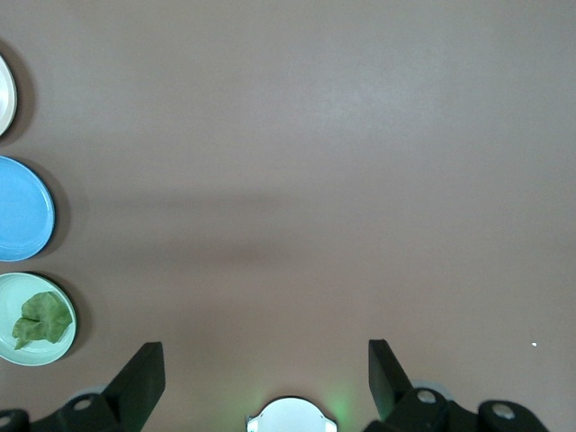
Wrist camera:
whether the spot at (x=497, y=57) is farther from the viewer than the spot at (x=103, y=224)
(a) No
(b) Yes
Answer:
(a)
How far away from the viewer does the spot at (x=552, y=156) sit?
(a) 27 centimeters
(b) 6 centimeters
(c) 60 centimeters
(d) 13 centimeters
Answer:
(c)
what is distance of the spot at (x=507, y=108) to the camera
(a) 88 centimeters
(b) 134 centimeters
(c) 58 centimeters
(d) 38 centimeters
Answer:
(c)
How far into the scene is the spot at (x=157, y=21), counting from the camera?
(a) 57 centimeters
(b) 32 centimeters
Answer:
(a)
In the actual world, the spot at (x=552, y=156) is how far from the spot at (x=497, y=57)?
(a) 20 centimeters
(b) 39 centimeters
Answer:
(a)
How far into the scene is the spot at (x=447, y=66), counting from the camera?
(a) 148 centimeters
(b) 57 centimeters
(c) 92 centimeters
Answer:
(b)
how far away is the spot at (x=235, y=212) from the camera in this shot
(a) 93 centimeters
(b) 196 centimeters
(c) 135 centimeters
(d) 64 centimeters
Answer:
(d)
